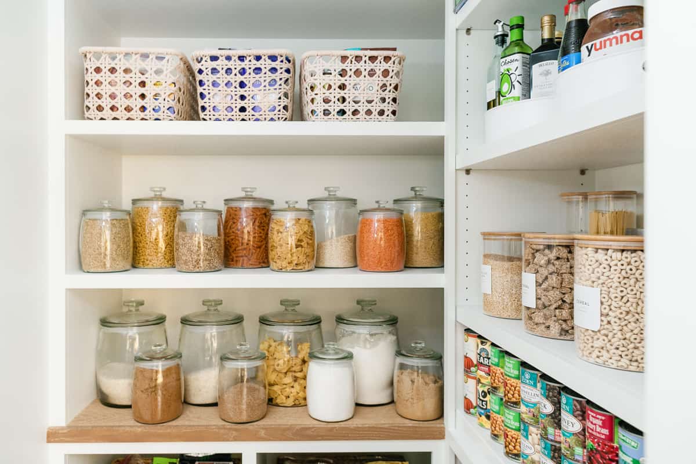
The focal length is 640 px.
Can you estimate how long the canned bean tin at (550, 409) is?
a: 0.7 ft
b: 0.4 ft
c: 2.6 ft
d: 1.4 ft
b
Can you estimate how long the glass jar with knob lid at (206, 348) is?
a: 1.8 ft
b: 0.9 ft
b
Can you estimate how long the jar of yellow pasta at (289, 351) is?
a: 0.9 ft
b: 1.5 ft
a
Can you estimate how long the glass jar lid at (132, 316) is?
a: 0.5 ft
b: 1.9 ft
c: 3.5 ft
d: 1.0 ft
a
